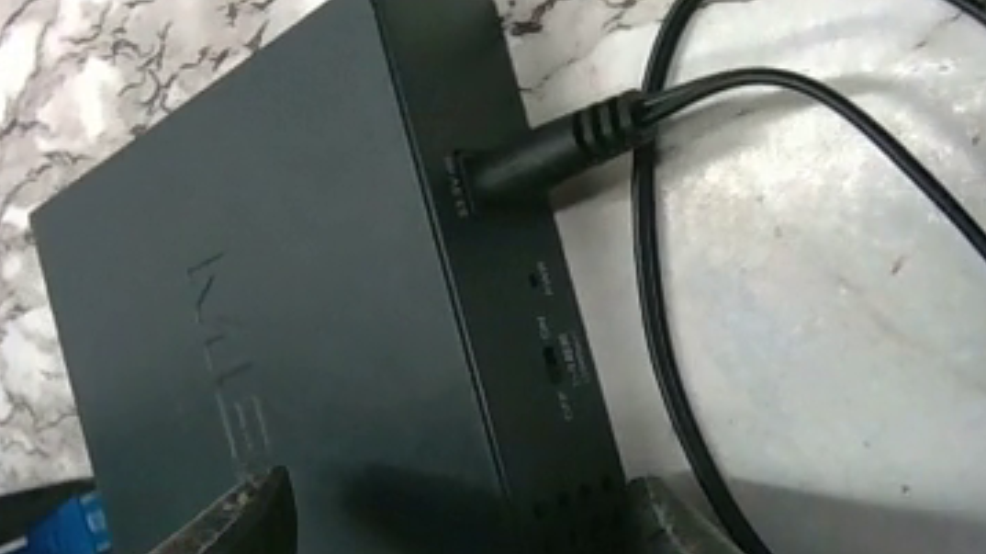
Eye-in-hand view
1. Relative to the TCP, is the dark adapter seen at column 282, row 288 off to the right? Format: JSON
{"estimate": false}
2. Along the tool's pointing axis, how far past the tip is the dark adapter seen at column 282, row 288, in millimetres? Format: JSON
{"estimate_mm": 27}
